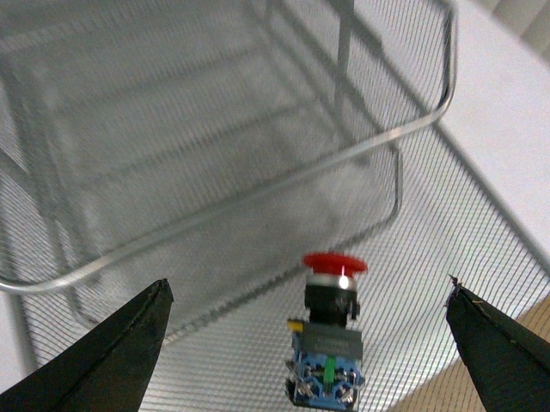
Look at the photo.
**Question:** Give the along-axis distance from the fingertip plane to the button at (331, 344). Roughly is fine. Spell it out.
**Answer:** Three centimetres

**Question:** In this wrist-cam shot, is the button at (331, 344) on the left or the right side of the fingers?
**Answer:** Right

